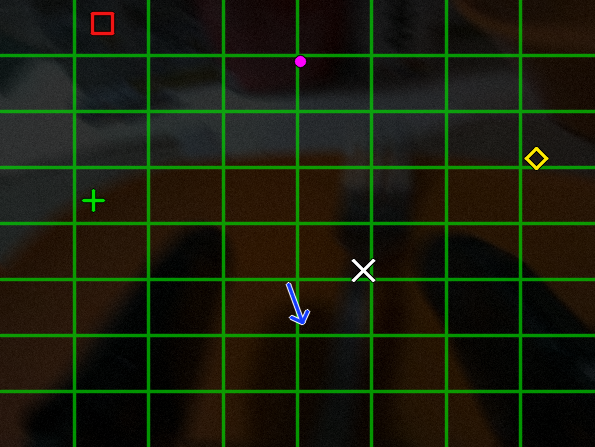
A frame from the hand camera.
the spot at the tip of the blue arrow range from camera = 11.3 centimeters
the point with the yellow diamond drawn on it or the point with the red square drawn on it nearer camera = The point with the yellow diamond drawn on it
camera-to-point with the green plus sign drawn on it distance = 15.6 centimeters
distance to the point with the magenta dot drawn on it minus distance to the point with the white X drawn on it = 14.9 centimeters
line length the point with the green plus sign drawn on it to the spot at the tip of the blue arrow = 10.4 centimeters
